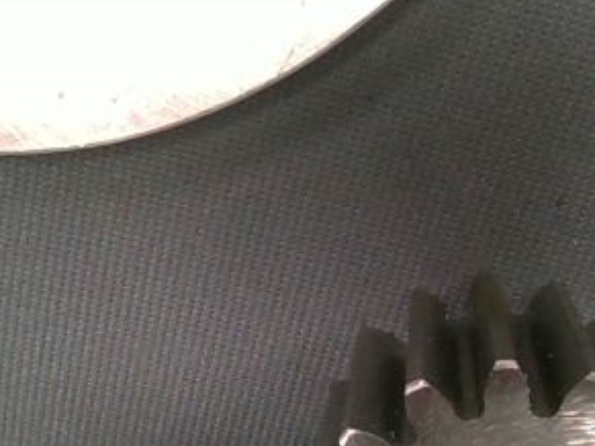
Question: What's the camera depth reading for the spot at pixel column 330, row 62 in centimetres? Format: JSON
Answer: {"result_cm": 9.1}

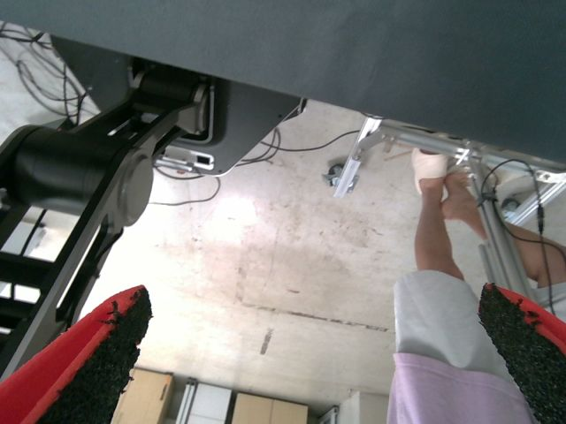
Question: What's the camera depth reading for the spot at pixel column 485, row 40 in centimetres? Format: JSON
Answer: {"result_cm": 15.8}

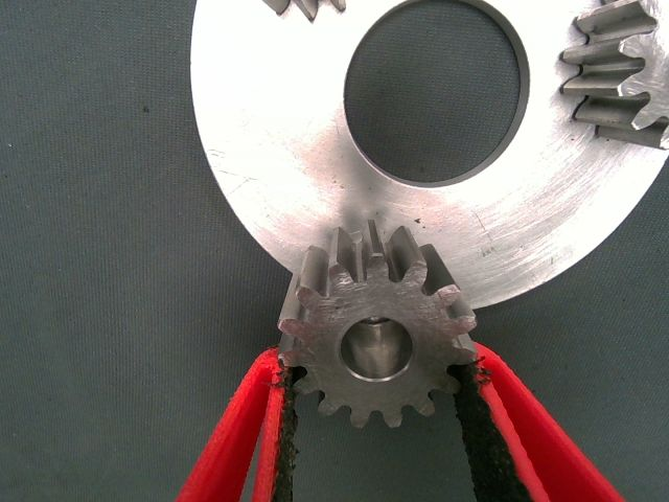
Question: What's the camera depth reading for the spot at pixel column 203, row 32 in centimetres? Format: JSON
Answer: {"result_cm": 10.5}

